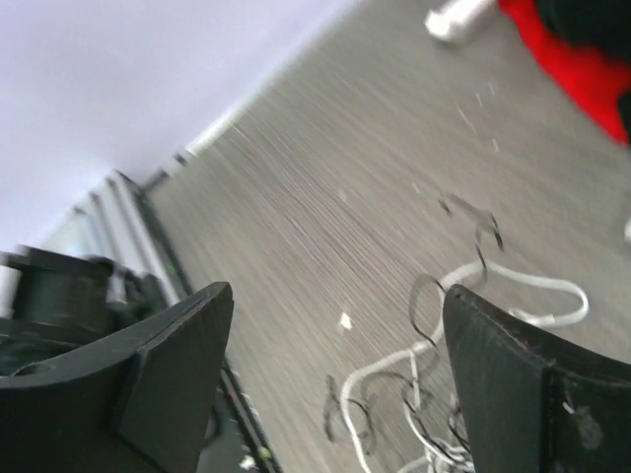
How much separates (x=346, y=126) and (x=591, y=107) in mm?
219

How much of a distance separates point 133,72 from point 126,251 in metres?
0.222

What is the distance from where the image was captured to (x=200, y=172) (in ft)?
1.695

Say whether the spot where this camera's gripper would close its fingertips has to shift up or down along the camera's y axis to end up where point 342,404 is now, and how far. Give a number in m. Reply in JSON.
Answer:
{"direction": "down", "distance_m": 0.100}

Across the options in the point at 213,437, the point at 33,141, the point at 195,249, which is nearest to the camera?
the point at 213,437

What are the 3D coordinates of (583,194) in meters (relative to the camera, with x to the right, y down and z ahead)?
(0.190, -0.030, 0.289)

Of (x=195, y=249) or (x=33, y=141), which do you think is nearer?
(x=195, y=249)

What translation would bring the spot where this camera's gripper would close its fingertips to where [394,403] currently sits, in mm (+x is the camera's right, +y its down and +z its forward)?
(47, 93, 134)

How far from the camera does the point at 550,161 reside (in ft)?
1.026

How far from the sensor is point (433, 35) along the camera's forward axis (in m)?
0.441

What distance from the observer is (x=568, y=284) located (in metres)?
0.265

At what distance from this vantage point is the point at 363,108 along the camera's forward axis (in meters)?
0.438

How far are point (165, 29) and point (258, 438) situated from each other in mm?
474

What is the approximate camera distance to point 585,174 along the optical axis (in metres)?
0.295

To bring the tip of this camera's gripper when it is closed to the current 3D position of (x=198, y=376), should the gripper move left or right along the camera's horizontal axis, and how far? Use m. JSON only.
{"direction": "left", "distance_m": 0.039}

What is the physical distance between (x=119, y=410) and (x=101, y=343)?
2.1 cm

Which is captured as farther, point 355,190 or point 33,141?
point 33,141

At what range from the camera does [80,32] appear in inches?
19.21

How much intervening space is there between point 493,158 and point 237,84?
1.331ft

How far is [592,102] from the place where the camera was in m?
0.306

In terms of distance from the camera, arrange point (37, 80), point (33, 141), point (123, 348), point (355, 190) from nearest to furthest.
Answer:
point (123, 348) < point (355, 190) < point (37, 80) < point (33, 141)

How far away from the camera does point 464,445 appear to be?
0.250 metres

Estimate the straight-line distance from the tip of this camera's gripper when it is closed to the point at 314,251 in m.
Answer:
0.230

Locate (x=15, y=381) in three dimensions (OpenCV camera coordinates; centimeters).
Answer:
(-4.3, 2.1, 6.3)

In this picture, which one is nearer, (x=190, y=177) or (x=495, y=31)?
(x=495, y=31)

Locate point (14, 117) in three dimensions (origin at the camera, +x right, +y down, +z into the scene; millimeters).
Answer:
(-341, -135, 505)

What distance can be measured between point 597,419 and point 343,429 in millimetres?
258
